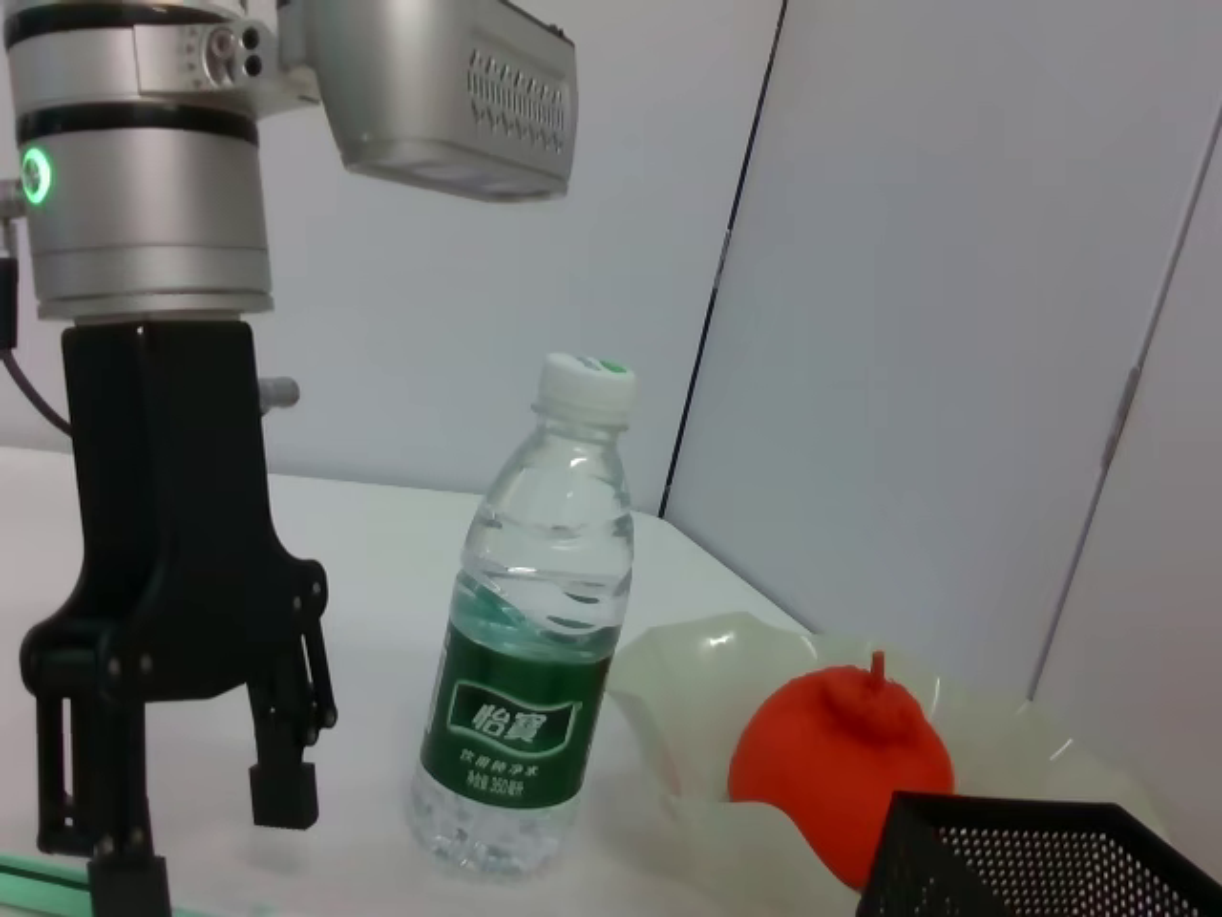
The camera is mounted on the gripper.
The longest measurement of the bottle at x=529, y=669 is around 0.180 m.
